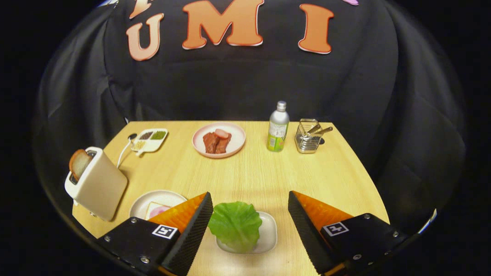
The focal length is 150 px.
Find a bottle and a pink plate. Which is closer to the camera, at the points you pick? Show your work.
Bottle: at (279, 117), depth ≈ 44.4 cm
Pink plate: at (230, 127), depth ≈ 64.7 cm
Comparison: 44.4 < 64.7
Answer: bottle
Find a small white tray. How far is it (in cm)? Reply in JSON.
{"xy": [151, 145], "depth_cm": 51.6}
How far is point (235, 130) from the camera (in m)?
0.631
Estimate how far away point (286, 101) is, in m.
0.700
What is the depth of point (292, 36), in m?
0.496
